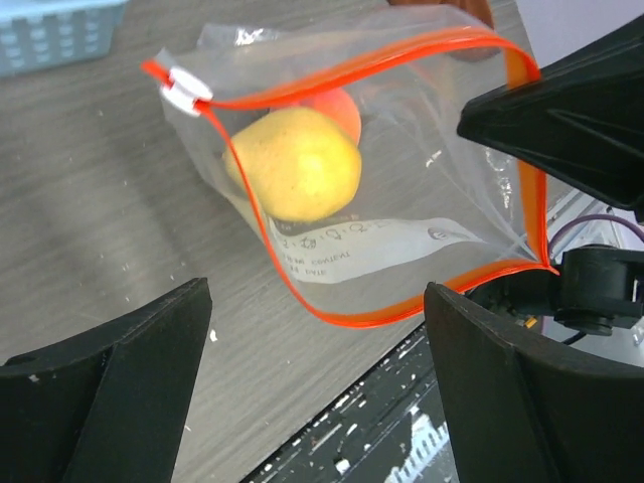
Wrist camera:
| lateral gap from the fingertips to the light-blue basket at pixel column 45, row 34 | left 6.3 in |
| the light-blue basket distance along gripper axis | 6.1 in |
